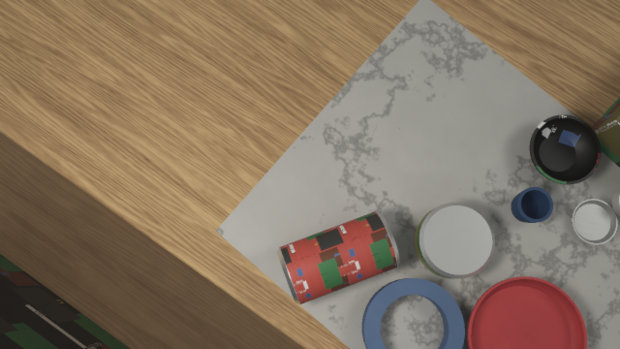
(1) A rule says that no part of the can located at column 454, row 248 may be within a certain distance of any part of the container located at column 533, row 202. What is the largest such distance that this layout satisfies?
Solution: 3.7cm
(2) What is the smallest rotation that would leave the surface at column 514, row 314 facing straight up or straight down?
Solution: 0°
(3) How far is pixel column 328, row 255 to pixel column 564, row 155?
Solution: 31.4cm
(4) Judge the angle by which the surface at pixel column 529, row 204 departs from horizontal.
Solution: 1°
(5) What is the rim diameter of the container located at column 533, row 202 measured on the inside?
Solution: 3.3cm
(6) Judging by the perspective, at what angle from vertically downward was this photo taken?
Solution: 10°
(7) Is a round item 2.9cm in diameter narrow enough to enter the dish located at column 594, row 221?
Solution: yes
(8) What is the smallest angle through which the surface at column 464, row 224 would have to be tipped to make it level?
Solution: 0°
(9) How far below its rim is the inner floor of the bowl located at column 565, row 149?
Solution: 2.2cm
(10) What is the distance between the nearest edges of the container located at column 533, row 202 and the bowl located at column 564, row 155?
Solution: 1.5cm
